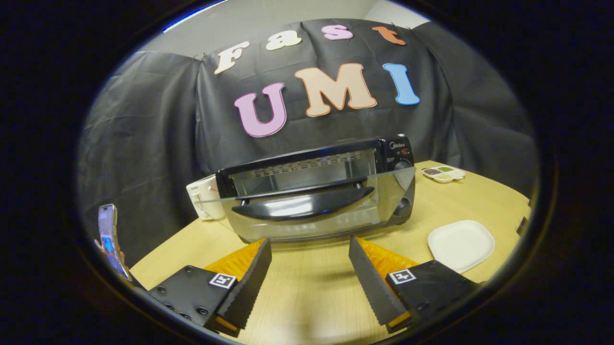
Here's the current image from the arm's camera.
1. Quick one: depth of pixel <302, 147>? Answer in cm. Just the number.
73.4
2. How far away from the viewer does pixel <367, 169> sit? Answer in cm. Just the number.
29.6
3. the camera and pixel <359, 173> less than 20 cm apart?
No
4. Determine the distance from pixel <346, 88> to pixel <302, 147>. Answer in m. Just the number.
0.401
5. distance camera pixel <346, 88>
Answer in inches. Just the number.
24.2
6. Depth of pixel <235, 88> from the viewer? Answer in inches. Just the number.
27.2
